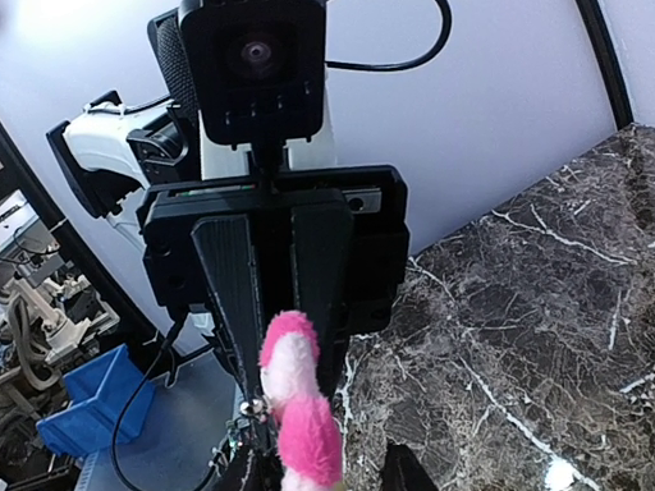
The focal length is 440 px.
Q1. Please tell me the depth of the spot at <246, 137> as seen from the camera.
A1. 12.2 cm

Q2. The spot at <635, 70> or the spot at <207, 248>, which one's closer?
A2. the spot at <207, 248>

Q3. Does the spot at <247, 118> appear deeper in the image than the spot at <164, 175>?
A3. nope

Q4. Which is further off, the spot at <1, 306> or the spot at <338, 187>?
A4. the spot at <1, 306>

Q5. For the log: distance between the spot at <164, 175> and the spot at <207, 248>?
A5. 15.4 cm

